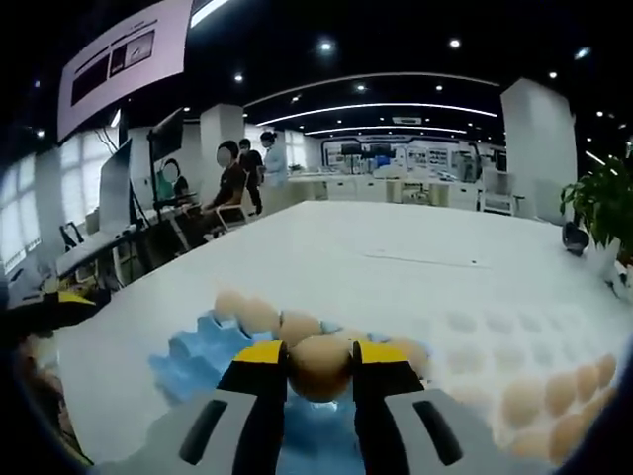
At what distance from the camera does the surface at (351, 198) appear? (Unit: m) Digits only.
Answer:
2.65
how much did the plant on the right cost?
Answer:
can't tell from the photo
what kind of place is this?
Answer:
it looks like a big indoor office or lab with a dark ceiling and bright lights.
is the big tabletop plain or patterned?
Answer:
plain white
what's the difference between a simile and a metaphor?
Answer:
a simile compares things using words like 'like' or 'as', while a metaphor says one thing is another.
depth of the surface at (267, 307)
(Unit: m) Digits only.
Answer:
0.20
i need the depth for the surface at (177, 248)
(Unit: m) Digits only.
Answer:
1.71
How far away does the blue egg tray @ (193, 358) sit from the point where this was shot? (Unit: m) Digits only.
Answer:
0.15
